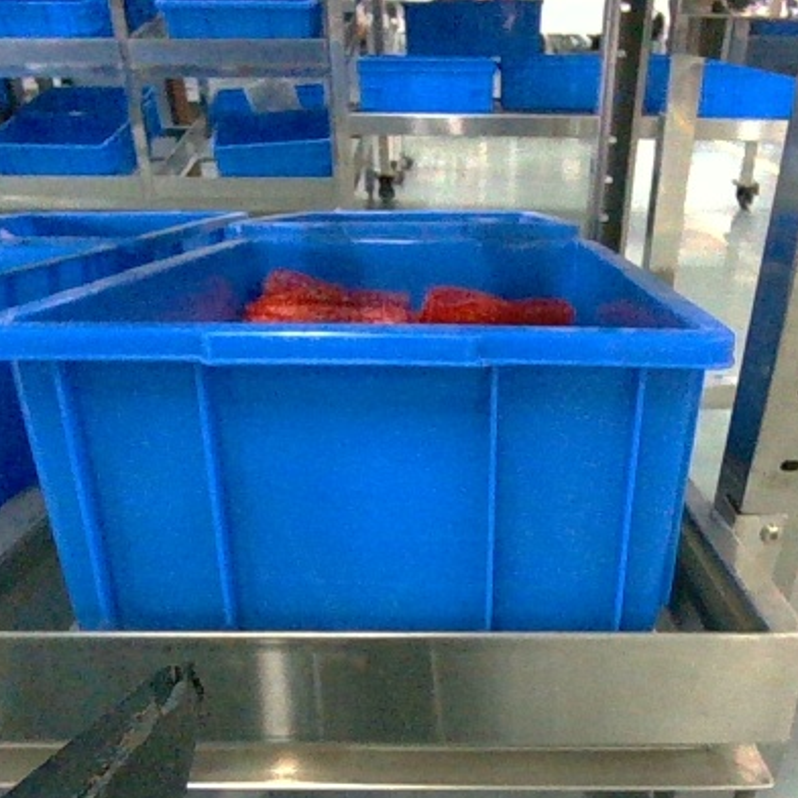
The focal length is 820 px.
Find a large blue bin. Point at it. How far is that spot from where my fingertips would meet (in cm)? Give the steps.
Where the fingertips would meet: pixel (522, 689), depth ≈ 10.1 cm
Large blue bin: pixel (243, 475), depth ≈ 39.4 cm
Ahead = object depth - fingertip depth = 39.4 - 10.1 = 29.3 cm
Right of the fingertips ≈ -10.9 cm
Down from the fingertips ≈ -3.7 cm
Straight-line distance = √(ahead² + right² + down²) = √(29.3² + (-10.9)² + (-3.7)²) = 31.5 cm
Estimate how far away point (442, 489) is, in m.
0.395
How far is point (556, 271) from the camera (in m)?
0.815
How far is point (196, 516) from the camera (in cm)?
40.5
